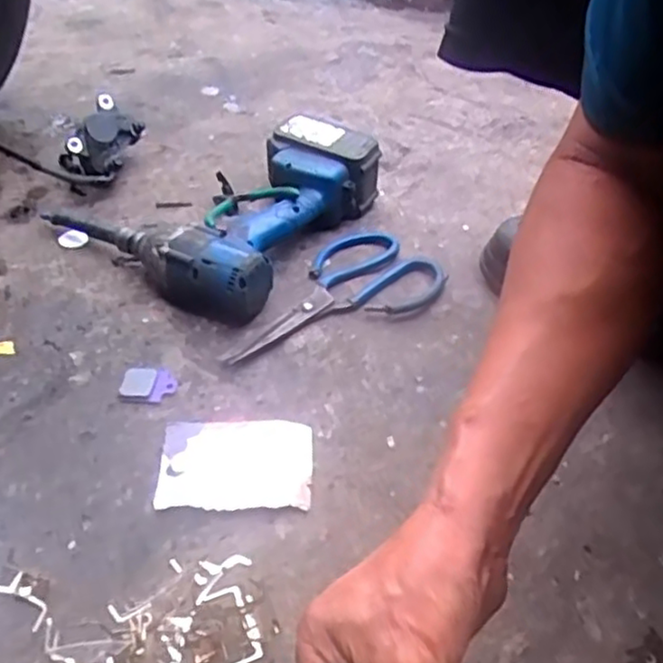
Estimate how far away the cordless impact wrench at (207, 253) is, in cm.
68.0
